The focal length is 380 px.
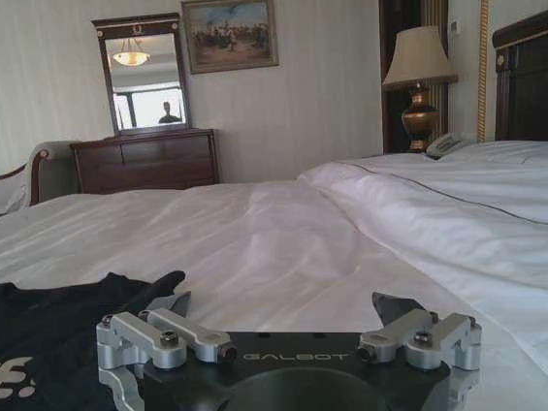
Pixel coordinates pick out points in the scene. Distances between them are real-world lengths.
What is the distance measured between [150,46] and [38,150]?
1.306m

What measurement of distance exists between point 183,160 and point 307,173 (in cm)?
174.4

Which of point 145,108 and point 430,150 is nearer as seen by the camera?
point 430,150

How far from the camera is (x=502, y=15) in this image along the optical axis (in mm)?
1847

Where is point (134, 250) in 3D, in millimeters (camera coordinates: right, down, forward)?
(-282, 91, 757)

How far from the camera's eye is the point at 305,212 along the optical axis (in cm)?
92.9

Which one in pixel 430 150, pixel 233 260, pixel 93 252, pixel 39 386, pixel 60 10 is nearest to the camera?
pixel 39 386

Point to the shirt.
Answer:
[36,345]

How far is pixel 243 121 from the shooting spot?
3.506 metres

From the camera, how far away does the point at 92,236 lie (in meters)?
0.883

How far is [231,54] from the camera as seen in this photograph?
11.088 feet

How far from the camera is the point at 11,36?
10.566 feet

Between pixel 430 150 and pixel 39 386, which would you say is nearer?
pixel 39 386

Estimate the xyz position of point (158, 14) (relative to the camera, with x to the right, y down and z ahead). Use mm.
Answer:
(-999, -1658, 3271)

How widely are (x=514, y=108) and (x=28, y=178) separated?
10.228 ft

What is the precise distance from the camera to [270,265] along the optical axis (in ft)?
2.061

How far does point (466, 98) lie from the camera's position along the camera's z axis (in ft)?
7.250

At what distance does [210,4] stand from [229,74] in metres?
0.595
